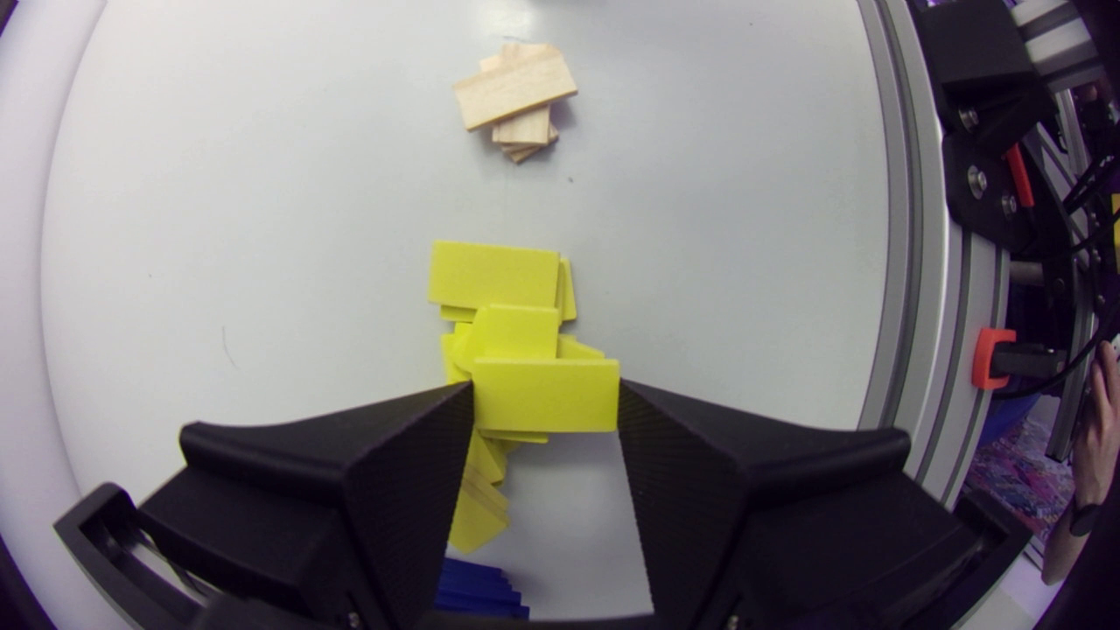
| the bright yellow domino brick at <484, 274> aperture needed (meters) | 0.019 |
